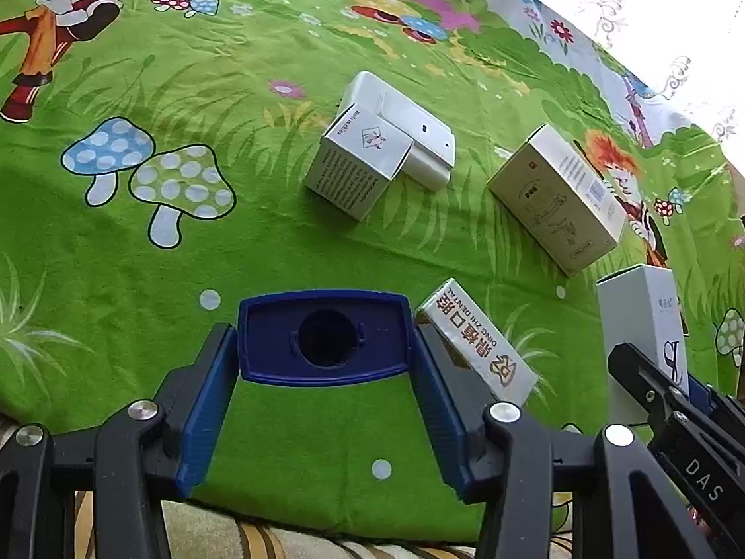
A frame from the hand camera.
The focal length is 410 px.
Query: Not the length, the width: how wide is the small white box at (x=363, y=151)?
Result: 4.0 cm
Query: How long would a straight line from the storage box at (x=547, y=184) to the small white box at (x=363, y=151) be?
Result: 13.6 cm
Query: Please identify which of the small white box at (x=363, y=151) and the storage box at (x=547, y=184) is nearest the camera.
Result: the small white box
